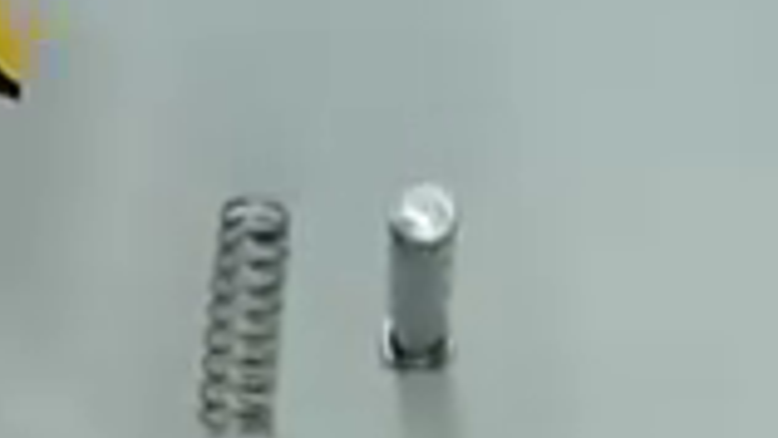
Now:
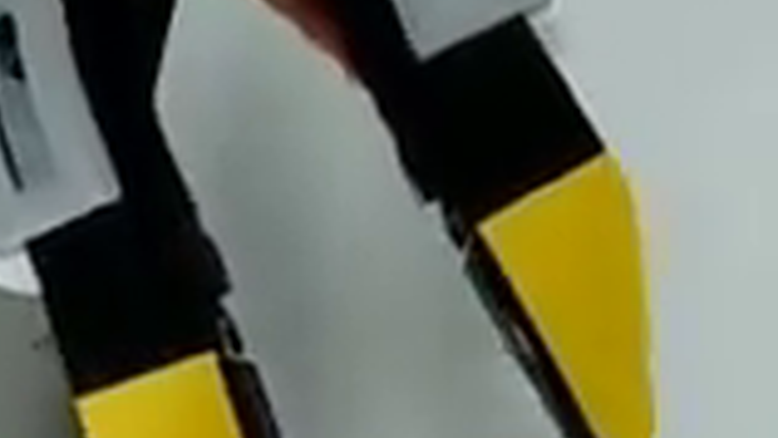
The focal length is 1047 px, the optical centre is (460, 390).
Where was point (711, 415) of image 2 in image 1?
[63, 319]
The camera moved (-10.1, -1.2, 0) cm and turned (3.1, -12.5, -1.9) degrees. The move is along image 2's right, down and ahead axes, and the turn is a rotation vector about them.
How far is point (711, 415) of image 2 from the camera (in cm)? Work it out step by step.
Same point in image 1: (63, 319)
Lens distortion: too large to triangulate
Depth by eye ≈ 25.0 cm
